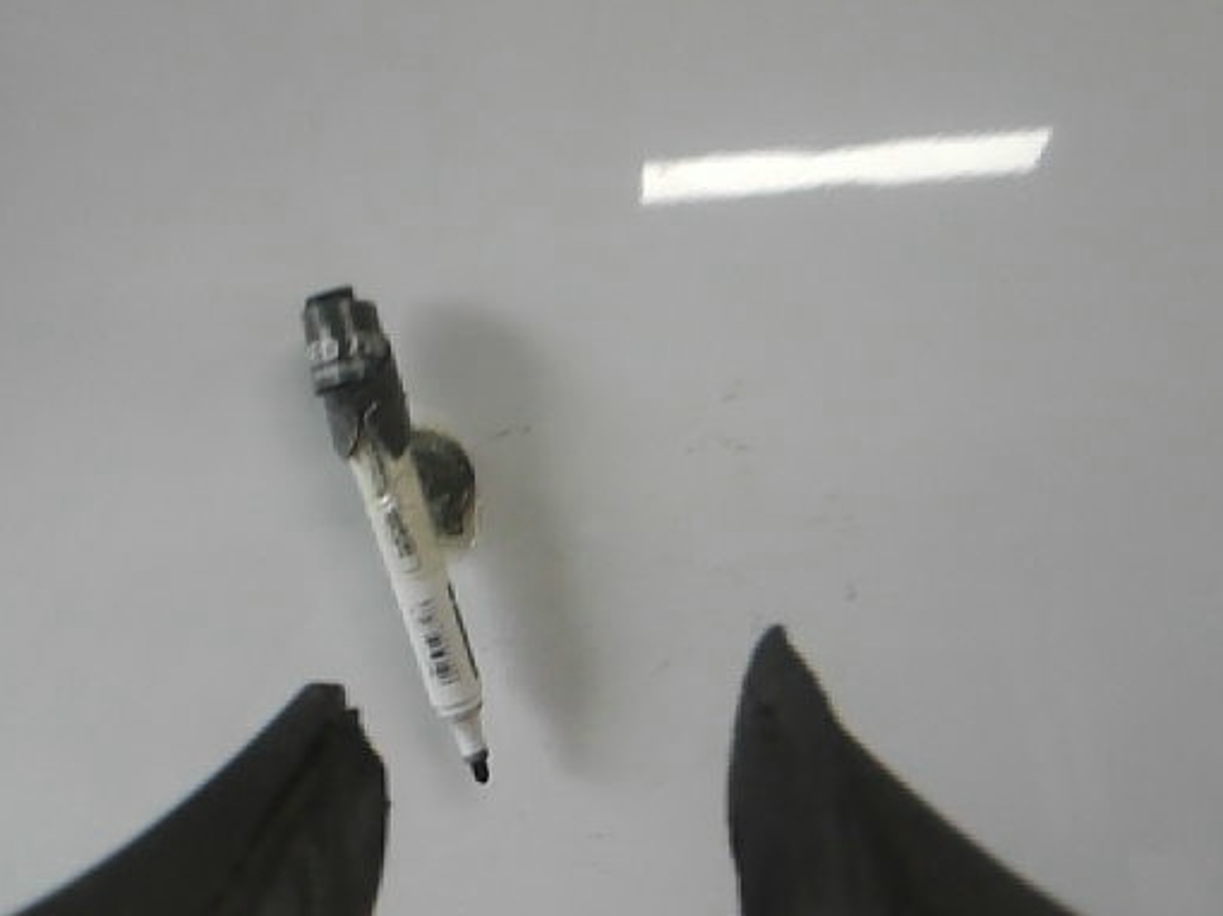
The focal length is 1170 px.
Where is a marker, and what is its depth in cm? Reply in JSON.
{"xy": [353, 370], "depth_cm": 29.1}
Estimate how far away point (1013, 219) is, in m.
0.310
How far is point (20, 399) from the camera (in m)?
0.323
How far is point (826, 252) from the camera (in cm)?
31.3
